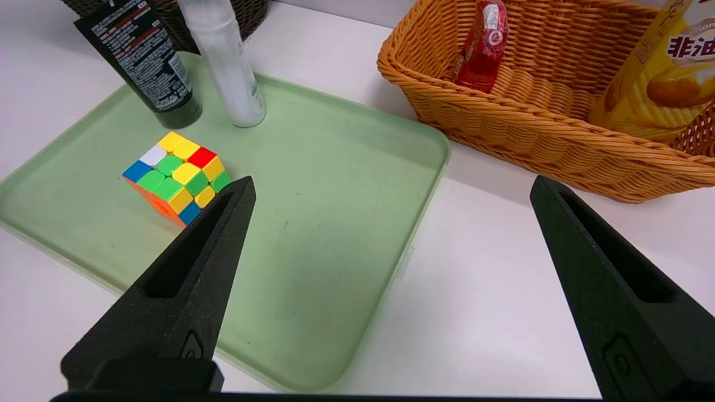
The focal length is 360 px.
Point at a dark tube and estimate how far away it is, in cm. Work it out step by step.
Pixel: (123, 29)
Endpoints: (125, 80), (170, 40)
Apparent size = √((170 − 125)² + (80 − 40)²) = 60 px
Physical size ≈ 5.7 cm
Distance from the camera = focal length × physical size / apparent size = 360 × 5.7 / 60 = 34.2 cm
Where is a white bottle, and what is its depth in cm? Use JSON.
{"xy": [207, 35], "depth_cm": 29.7}
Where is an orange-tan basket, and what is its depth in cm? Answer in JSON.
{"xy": [574, 37], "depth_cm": 36.9}
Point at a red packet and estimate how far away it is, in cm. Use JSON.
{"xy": [482, 51], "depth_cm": 31.2}
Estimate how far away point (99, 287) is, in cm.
29.8
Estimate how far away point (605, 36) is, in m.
0.355
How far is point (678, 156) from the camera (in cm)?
24.1
